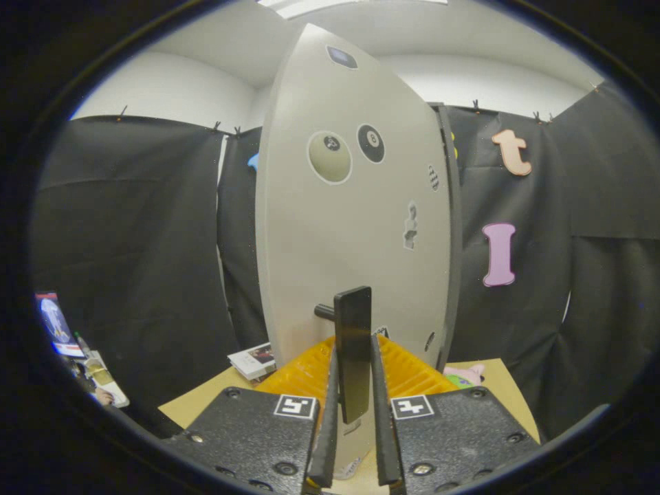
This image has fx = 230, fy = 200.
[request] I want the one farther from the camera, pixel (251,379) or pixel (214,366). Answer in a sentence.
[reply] Between pixel (251,379) and pixel (214,366), the object deeper in the scene is pixel (214,366).
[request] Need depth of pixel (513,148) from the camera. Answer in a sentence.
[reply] From the look of it, pixel (513,148) is 26.7 inches from the camera.
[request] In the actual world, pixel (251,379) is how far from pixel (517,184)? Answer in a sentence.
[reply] The segment joining pixel (251,379) and pixel (517,184) has a length of 54.5 inches.
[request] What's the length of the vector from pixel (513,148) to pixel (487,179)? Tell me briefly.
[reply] distance from pixel (513,148) to pixel (487,179) is roughly 10.5 inches
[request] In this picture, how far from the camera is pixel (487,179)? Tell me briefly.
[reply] From the lens, pixel (487,179) is about 29.4 inches away.
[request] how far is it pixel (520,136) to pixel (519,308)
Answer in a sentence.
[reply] The direct distance between pixel (520,136) and pixel (519,308) works out to 37.3 inches.
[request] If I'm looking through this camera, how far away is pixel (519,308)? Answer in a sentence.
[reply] The distance from the camera to pixel (519,308) comes out to 27.2 inches.
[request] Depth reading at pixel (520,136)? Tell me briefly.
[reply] Along the camera's viewing axis, pixel (520,136) is 25.7 inches out.
